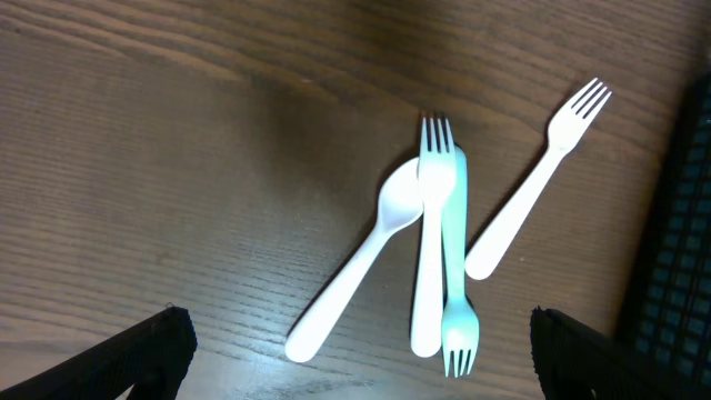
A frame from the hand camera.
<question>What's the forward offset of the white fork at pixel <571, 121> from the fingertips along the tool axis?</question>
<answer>18.2 centimeters or so.</answer>
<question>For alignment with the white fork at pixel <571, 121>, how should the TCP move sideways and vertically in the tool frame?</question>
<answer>Jog 15.2 centimeters to the right and 1.1 centimeters up.</answer>
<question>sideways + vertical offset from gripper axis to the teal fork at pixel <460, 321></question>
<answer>The sideways and vertical offset from the gripper's axis to the teal fork at pixel <460, 321> is 6.9 centimeters to the right and 10.7 centimeters down.</answer>
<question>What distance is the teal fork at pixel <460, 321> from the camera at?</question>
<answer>24.1 centimeters from the camera.</answer>
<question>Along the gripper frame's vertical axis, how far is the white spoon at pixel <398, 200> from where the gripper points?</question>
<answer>The up/down move of the end effector in its own frame that lines it up with the white spoon at pixel <398, 200> is 3.2 centimeters down.</answer>
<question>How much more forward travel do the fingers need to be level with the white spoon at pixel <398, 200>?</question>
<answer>That'd be 14.3 centimeters.</answer>
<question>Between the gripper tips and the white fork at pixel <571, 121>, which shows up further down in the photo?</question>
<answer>The gripper tips are further down in the photo.</answer>
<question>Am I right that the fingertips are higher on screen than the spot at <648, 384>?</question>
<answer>Yes.</answer>
